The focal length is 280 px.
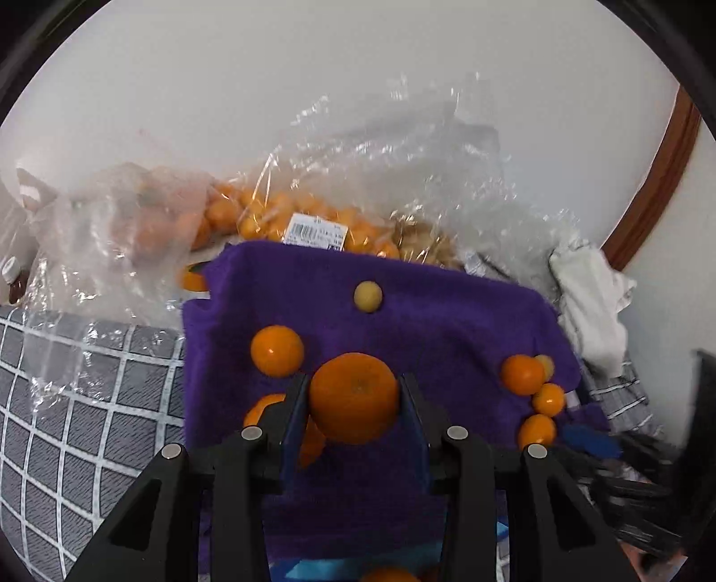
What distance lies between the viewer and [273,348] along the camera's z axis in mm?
154

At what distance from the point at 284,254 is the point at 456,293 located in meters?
0.163

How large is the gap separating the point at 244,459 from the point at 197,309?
0.123 meters

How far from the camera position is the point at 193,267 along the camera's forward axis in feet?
0.721

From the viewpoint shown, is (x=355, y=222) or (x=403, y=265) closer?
(x=403, y=265)

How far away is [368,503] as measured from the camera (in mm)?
130

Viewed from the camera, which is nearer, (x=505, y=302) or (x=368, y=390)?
(x=368, y=390)

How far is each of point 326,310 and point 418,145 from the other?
21.5cm

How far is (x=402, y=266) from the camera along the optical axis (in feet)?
0.774

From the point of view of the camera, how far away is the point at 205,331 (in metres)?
0.142

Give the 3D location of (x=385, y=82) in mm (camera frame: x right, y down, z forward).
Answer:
(33, -243, 218)

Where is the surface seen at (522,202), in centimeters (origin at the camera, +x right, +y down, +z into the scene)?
(23.3, -15.0, 31.1)

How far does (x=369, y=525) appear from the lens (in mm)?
116

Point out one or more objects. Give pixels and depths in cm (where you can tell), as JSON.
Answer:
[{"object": "grey checked cover", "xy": [79, 400]}, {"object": "purple towel", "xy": [448, 323], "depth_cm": 24.7}]

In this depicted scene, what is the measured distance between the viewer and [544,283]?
1.165 ft

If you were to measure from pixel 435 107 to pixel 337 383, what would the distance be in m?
0.309

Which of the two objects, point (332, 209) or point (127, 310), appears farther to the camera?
point (332, 209)

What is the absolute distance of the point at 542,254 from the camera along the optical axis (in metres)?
0.354
